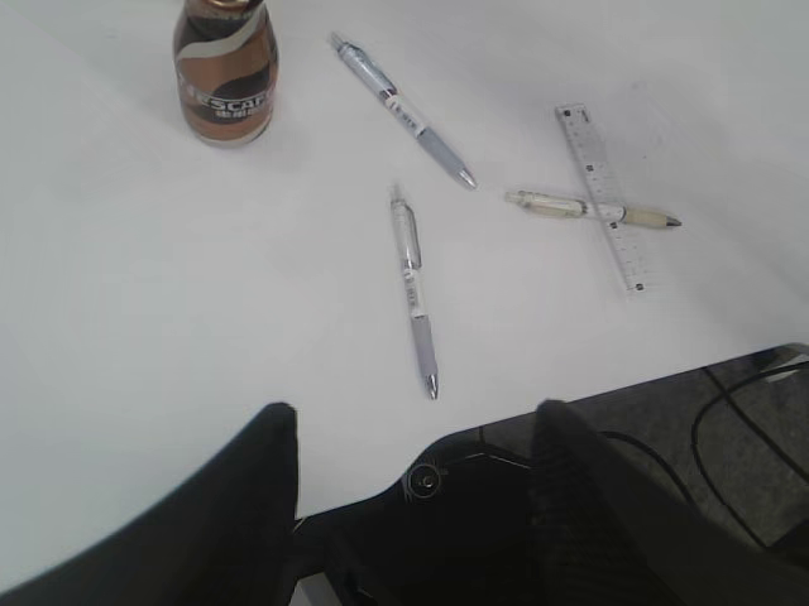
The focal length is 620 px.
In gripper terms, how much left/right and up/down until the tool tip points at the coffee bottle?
9.4 cm left / 6.9 cm up

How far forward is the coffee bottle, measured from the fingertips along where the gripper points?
~23.4 cm

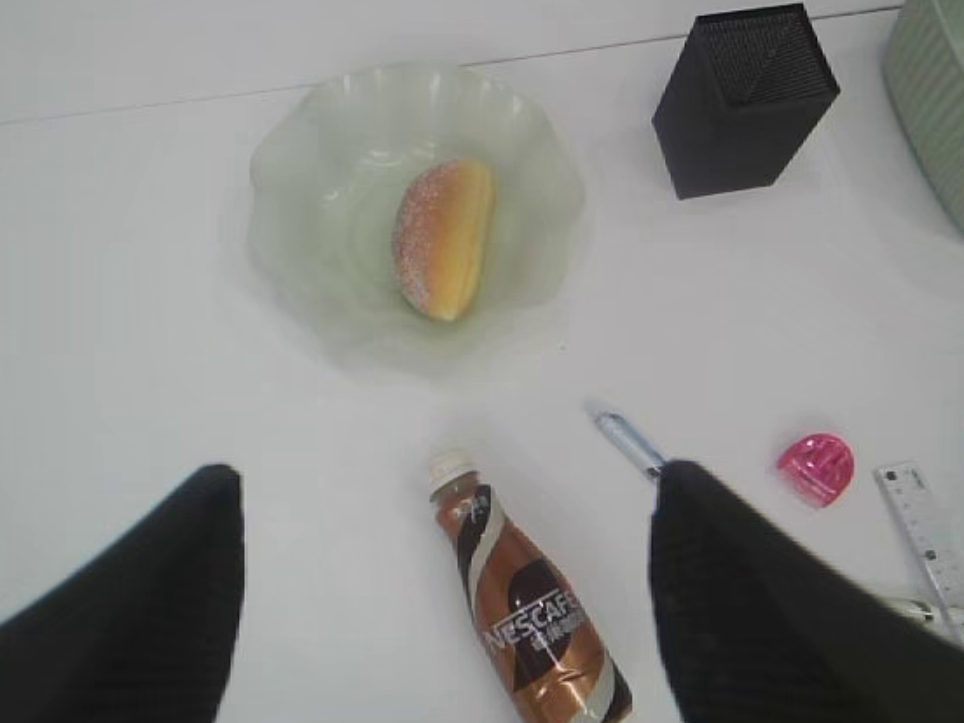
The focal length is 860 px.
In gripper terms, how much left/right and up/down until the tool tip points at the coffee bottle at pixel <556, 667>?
6.0 cm right / 26.3 cm down

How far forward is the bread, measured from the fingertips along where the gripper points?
~42.1 cm

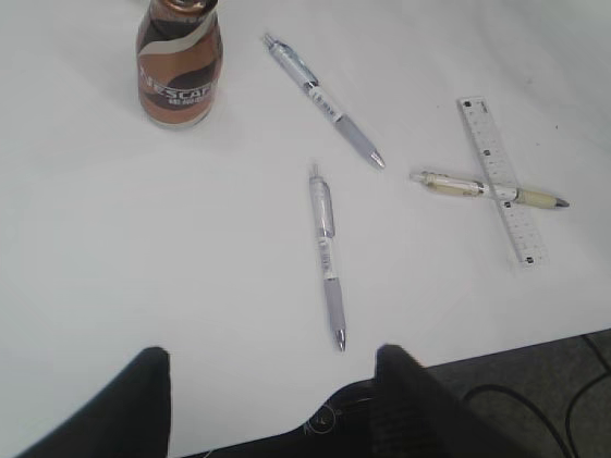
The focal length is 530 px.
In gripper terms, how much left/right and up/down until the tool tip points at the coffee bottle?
5.4 cm left / 7.1 cm up

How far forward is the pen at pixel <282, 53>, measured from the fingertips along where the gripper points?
~37.3 cm

